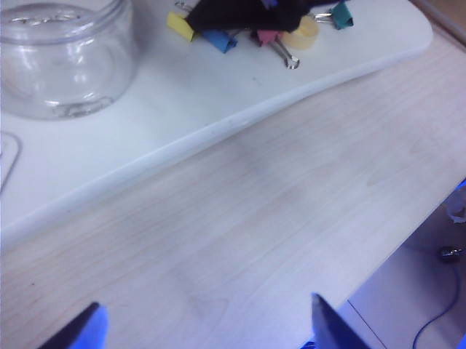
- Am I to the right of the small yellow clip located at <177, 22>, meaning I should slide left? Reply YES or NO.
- YES.
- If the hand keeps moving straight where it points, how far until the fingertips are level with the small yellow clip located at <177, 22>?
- ~0.226 m.
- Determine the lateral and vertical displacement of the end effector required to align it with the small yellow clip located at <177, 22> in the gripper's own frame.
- Left: 0.042 m; up: 0.058 m.
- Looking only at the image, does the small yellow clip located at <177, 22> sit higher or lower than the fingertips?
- Higher.
